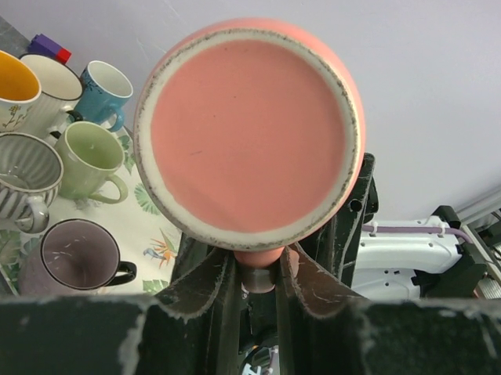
check: width of the green mug at (87, 147) < 20 cm?

yes

The green mug at (87, 147) length? Tell me briefly.

Looks like 11.7 cm.

The green mug at (87, 147) from the dark blue mug at (108, 87), distance? Tell me briefly.

Roughly 12.8 cm.

What's the depth of the dark blue mug at (108, 87) in this frame? Tell me briefly.

Close to 58.4 cm.

What is the distance between the camera and the green mug at (87, 147)? Tell me briefly.

Depth: 52.3 cm.

